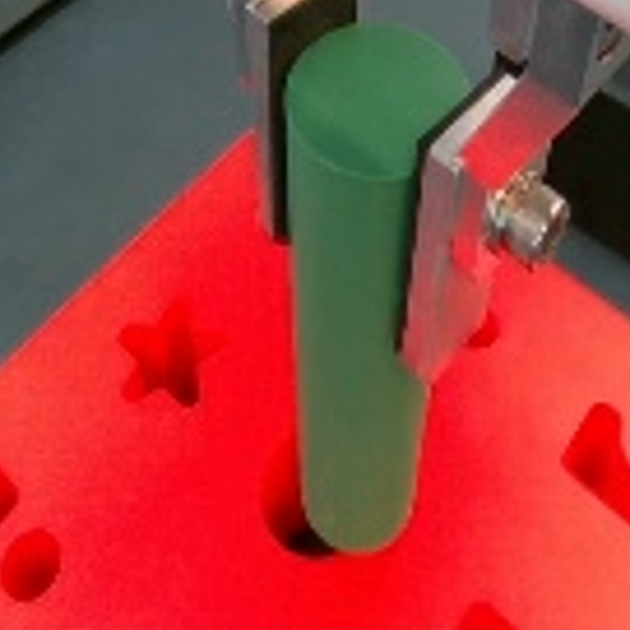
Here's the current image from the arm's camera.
**How much depth separates the green round peg at (354, 298) from the red block at (16, 599) in cm?**
Roughly 7.8 centimetres.

**How far from the camera would you say point (113, 553) is in cm?**
Depth: 21.3 centimetres.

**farther from camera: point (164, 99) or point (243, 465)?**
My answer is point (164, 99).

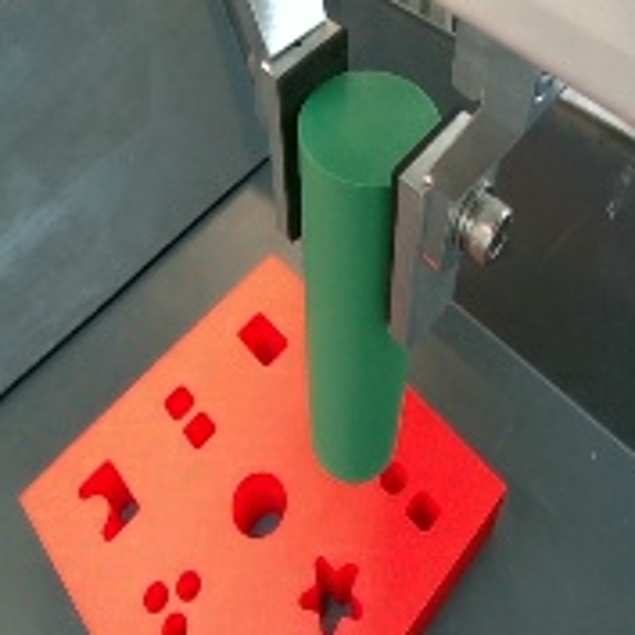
**How much depth separates the peg at (360, 274) from point (59, 356) in cm?**
Roughly 35.3 centimetres.

**How far from the camera would you say the red block at (138, 453) is in cm?**
Depth: 37.9 centimetres.

**farther from camera: point (439, 206) or point (163, 267)?**
My answer is point (163, 267).

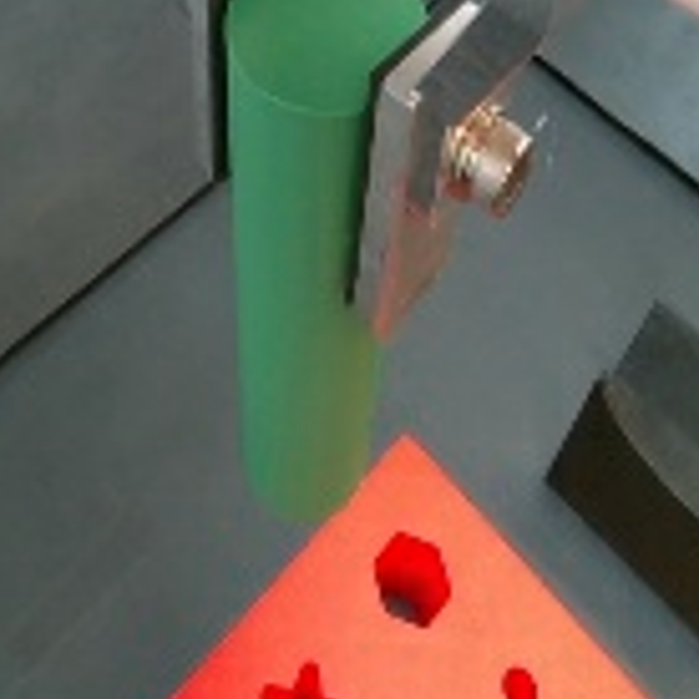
**How much depth separates point (407, 696) from point (149, 407) in cm?**
Roughly 10.3 centimetres.

**How far from the camera would you say the plain green cylindrical peg at (306, 270) is in cm?**
Depth: 13.9 centimetres.

**farther from camera: point (498, 301) or point (119, 676)?**
My answer is point (498, 301).

